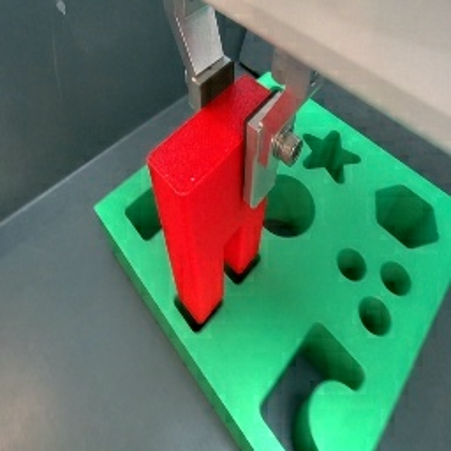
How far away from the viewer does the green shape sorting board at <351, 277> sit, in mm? 221 millimeters
